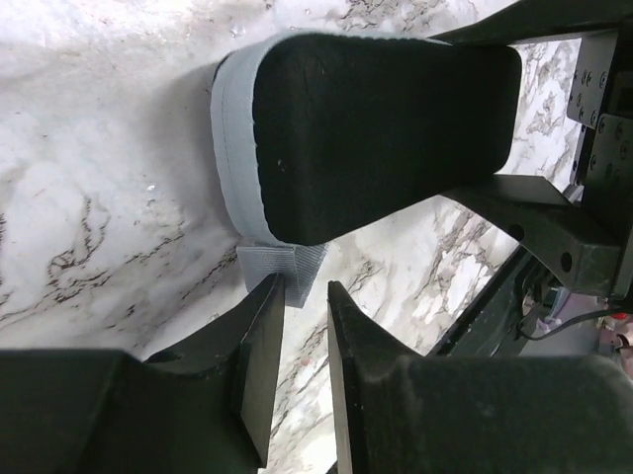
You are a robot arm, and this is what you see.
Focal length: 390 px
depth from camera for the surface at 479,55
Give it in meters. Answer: about 0.172 meters
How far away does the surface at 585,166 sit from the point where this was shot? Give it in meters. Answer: about 0.195 meters
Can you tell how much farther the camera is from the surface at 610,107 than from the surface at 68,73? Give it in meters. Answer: about 0.040 meters
